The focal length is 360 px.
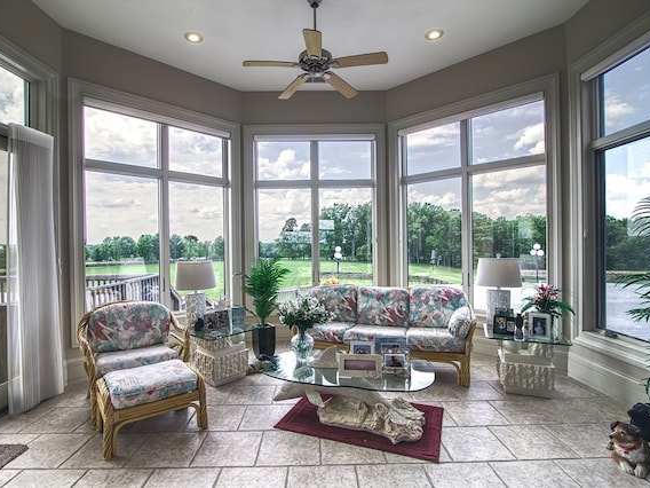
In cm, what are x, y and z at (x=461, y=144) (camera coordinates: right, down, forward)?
(180, -131, 480)

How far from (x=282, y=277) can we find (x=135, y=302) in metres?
1.67

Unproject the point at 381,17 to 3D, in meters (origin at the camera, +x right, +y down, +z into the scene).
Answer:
(0.57, -2.27, 3.63)

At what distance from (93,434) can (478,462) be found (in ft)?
9.13

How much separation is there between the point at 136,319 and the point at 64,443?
1.07 meters

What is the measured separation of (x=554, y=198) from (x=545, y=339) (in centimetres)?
160

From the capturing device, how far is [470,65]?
456cm

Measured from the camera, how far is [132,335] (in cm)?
324

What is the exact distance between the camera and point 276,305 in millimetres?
4172

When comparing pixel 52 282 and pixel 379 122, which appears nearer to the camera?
pixel 52 282

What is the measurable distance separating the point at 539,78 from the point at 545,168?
0.99m

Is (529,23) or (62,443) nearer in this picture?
(62,443)

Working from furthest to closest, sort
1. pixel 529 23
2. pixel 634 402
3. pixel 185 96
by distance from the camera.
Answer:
pixel 185 96, pixel 529 23, pixel 634 402

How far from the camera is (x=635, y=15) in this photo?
3076 mm

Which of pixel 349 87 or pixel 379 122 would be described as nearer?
pixel 349 87

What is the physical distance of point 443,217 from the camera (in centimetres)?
500

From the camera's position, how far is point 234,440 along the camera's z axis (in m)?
2.60

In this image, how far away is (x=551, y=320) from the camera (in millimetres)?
3417

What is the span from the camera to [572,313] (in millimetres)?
3507

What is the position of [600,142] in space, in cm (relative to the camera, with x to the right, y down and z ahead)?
(265, -98, 355)

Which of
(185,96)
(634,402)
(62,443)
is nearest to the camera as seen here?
(62,443)

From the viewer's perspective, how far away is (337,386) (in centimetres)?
267

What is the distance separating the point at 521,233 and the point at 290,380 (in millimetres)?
3277
